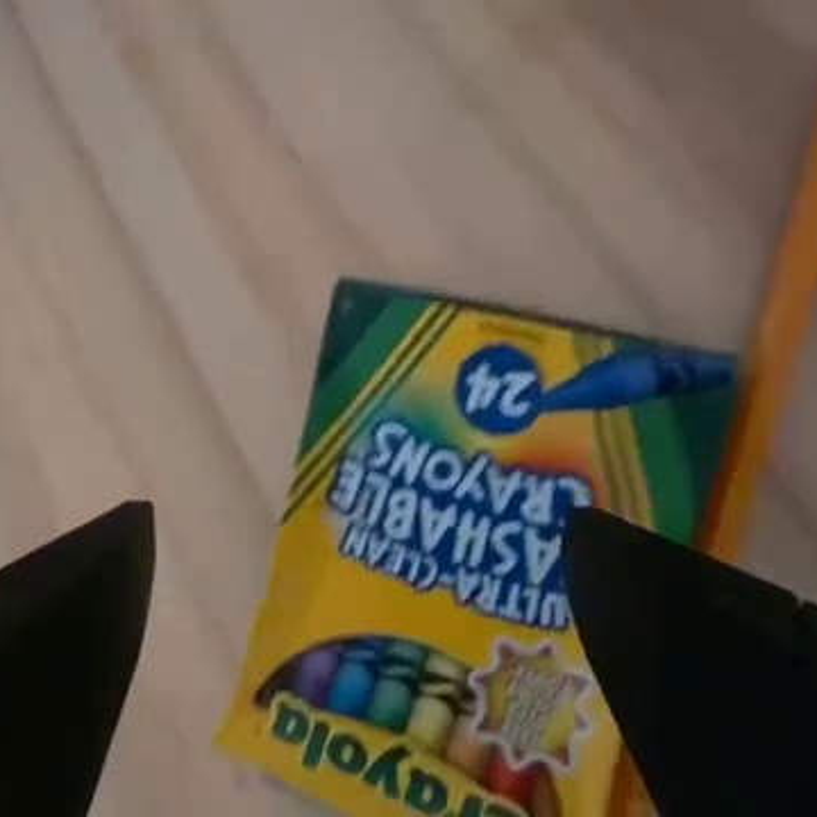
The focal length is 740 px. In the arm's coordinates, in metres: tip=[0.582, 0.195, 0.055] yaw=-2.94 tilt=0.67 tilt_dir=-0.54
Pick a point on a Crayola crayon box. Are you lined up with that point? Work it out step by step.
Crayola crayon box: at (486, 563)
Where the gripper would land, going straight down: (416, 537)
Offset right in the image: about 0.012 m
Offset up in the image: about -0.003 m
Image right, in the arm's axes = (cos(yaw), sin(yaw)) = (cos(-2.94), sin(-2.94)) = (-0.980, -0.200)
Image up, in the arm's axes = (-sin(yaw), cos(yaw)) = (0.200, -0.980)
Move = offset right * image right + offset up * image up = 0.012 * (-0.980, -0.200) + (-0.003) * (0.200, -0.980) = (-0.012, 0.001) m
Target = tip + move = (0.582, 0.195) + (-0.012, 0.001) = (0.570, 0.196) m
Distance to move = sqrt((-0.012)^2 + 0.001^2) = 0.012 m
Lined up (within 0.02 m)? 0.012 < 0.02, so yes
